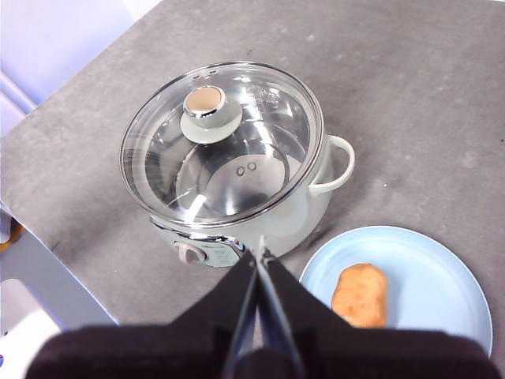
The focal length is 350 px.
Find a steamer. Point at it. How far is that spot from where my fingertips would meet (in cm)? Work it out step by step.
Where the fingertips would meet: at (258, 257), depth ~ 13.4 cm
Steamer: at (237, 229), depth ~ 36.7 cm
Ahead = object depth - fingertip depth = 36.7 - 13.4 = 23.3 cm
Right of the fingertips ~ -2.1 cm
Down from the fingertips ~ 1.6 cm
Total distance = sqrt(ahead**2 + right**2 + down**2) = sqrt(23.3**2 + (-2.1)**2 + 1.6**2) = 23.4 cm
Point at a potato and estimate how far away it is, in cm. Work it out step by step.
Pixel: (360, 294)
Edge pixels: (333, 294), (387, 296)
Size in the image = sqrt((387 - 333)**2 + (296 - 294)**2) = 54 px
True size ~ 5.4 cm
Depth = focal length * true size / size in the image = 350 * 5.4 / 54 = 35.0 cm
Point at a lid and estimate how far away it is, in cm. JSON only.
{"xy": [237, 158], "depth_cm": 53.1}
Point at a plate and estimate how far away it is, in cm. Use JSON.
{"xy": [442, 276], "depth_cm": 40.6}
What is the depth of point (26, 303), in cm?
51.6
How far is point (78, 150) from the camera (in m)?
0.663
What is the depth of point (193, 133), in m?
0.383
